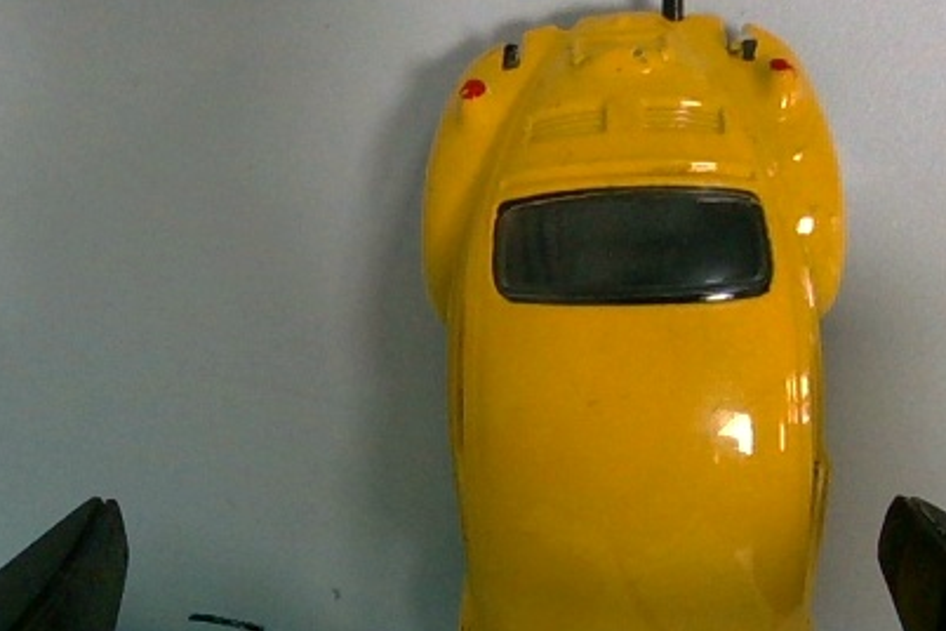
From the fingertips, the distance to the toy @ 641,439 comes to 1.0 in.
